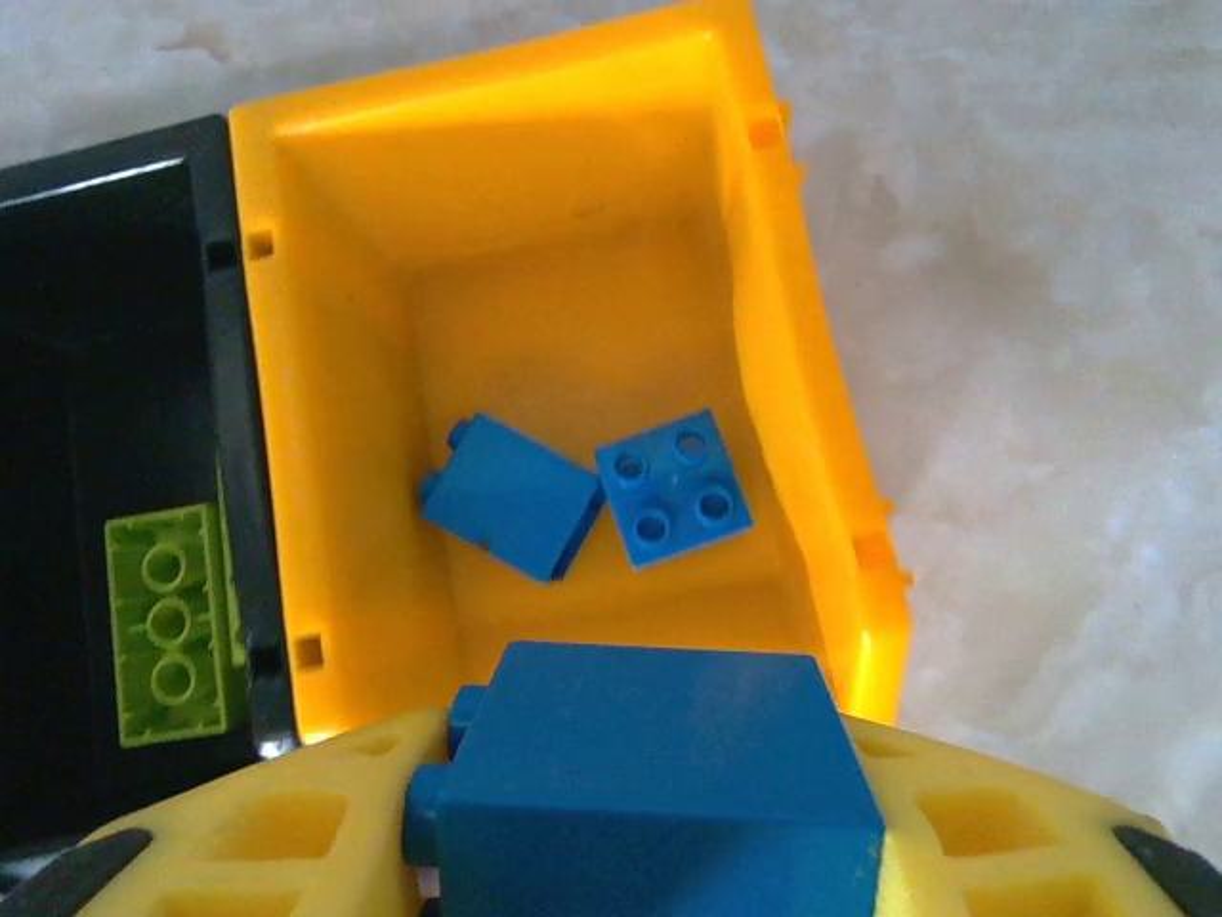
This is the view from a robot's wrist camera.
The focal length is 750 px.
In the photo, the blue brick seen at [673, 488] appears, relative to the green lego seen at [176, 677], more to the right.
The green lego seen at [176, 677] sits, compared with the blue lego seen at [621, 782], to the left in the photo.
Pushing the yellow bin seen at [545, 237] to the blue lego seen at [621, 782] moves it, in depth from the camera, closer
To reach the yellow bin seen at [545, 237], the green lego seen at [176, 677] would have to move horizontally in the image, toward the right.
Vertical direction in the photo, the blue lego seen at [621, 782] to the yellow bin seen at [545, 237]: up.
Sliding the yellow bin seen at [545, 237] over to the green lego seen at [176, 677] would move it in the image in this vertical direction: down.
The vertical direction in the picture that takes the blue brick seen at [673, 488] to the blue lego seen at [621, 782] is down.
